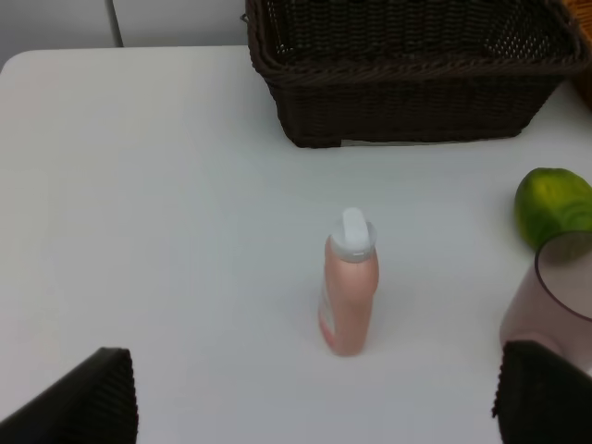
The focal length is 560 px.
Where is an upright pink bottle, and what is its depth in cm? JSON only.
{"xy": [351, 291], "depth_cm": 34.3}
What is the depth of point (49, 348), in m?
0.400
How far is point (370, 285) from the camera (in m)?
0.343
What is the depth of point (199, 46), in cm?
64.0
